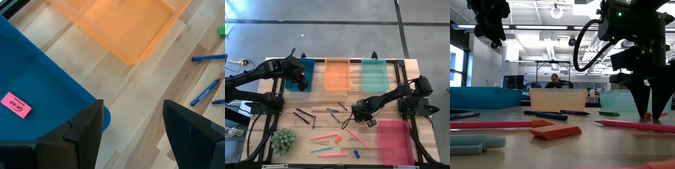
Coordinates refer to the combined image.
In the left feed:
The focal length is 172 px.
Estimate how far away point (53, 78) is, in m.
0.308
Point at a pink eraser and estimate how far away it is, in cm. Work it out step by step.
Location: (16, 105)
Endpoints: (4, 96), (28, 113)
Apparent size = sqrt((28 - 4)**2 + (113 - 96)**2) = 29 px
Physical size ~ 5.0 cm
Distance from the camera = focal length * physical size / apparent size = 172 * 5.0 / 29 = 29.7 cm
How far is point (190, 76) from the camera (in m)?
0.352
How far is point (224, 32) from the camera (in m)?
0.382
